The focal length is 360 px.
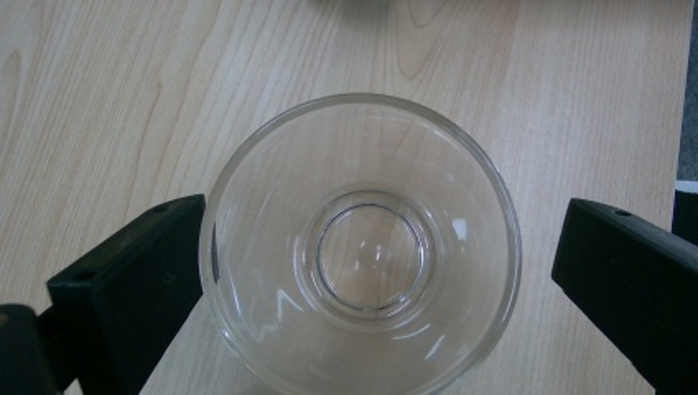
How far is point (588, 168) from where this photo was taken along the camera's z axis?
161 mm

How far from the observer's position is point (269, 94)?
0.605 ft

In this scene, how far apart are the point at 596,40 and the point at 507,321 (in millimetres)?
142

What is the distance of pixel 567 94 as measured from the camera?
169 millimetres

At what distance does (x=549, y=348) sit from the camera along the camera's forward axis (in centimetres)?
14.9

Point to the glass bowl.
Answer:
(359,247)

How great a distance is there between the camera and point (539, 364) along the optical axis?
0.485ft

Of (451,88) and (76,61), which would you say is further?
(76,61)

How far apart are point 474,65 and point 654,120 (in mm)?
85

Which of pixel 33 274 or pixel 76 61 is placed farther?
pixel 76 61

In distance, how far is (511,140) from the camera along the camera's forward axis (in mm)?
167

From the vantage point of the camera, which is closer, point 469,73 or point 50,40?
point 469,73

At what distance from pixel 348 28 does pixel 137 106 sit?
120 mm

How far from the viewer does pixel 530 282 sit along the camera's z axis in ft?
0.504

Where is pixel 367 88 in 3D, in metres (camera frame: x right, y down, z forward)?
(0.009, -0.055, 0.179)

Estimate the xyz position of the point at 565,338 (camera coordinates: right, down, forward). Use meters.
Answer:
(0.091, 0.059, 0.149)

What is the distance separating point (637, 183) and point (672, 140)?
26mm

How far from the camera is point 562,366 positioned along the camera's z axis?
0.147 metres
